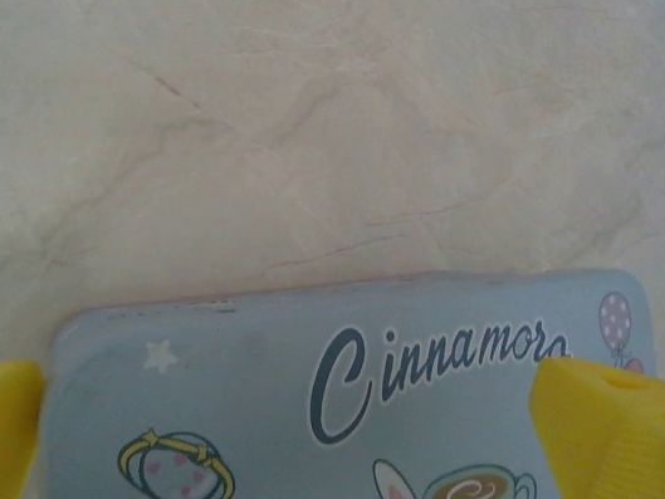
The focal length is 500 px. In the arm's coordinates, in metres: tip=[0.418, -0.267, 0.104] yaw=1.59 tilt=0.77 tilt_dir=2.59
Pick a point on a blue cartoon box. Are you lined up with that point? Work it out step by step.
Blue cartoon box: at (376, 389)
Going straight down, the gripper lands at: (279, 382)
Gap right in the image ≈ 0.023 m
Gap up in the image ≈ -0.003 m
Image right, in the arm's axes = (cos(yaw), sin(yaw)) = (cos(1.59), sin(1.59)) = (-0.019, 1.000)
Image up, in the arm's axes = (-sin(yaw), cos(yaw)) = (-1.000, -0.019)
Move = gap right × image right + gap up × image up = 0.023 × (-0.019, 1.000) + (-0.003) × (-1.000, -0.019) = (0.003, 0.023) m
Target = tip + move = (0.418, -0.267) + (0.003, 0.023) = (0.421, -0.244) m
Length of the move = √(0.003² + 0.023²) = 0.023 m
Lined up (within 0.02 m)? 0.023 ≥ 0.02, so no
